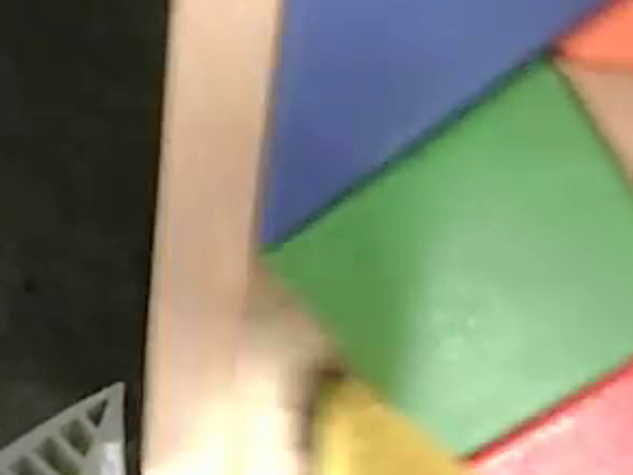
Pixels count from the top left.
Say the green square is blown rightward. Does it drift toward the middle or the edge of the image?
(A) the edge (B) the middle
(A)

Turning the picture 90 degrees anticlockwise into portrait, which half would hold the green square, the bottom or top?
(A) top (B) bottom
(A)

